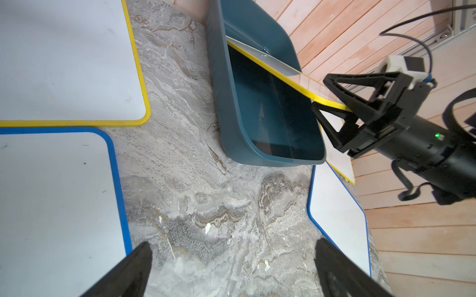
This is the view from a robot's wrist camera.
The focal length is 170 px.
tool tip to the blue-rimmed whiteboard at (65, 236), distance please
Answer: 0.152 m
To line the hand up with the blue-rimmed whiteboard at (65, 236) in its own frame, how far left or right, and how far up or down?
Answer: left: 0.143 m, down: 0.036 m
